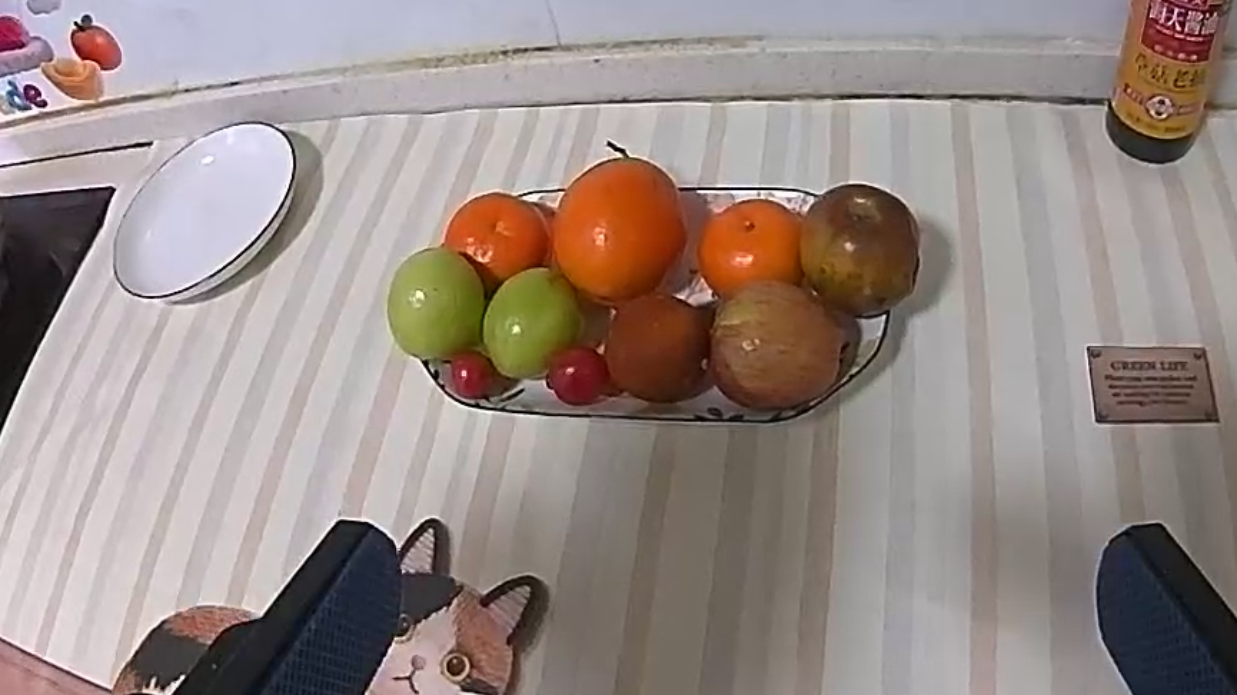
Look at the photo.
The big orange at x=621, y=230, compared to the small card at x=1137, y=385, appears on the left side in the image.
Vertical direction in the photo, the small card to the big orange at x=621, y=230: up.
